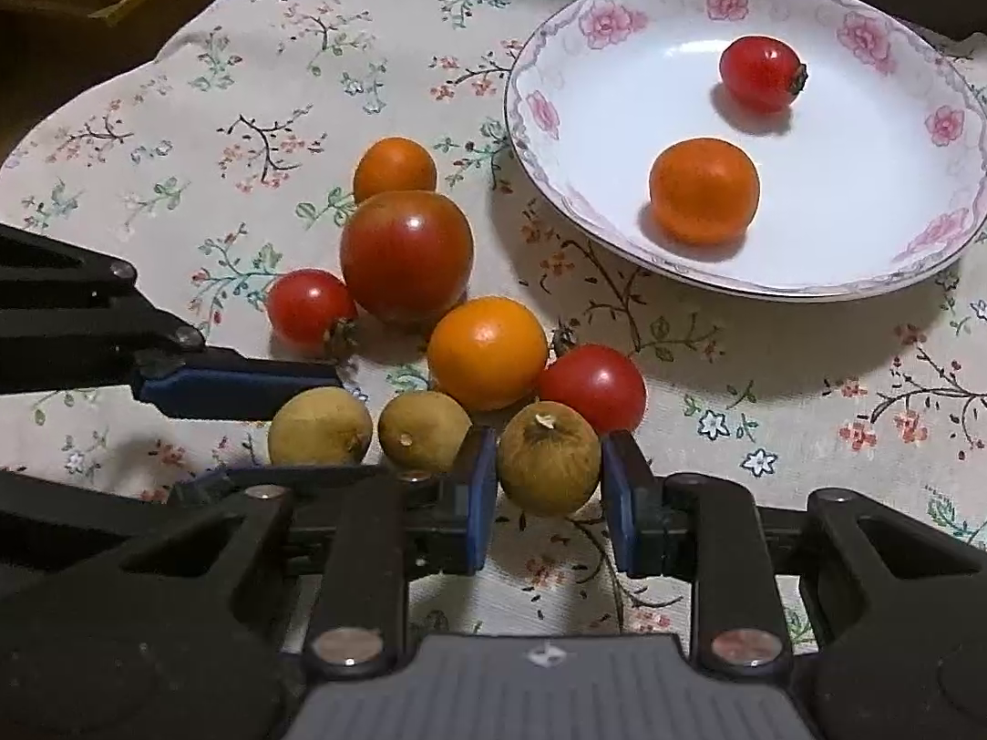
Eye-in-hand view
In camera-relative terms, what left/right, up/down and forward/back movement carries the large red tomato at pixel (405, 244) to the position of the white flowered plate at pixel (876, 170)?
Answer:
right by 168 mm; up by 32 mm; forward by 40 mm
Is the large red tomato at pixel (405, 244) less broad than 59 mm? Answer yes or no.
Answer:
yes
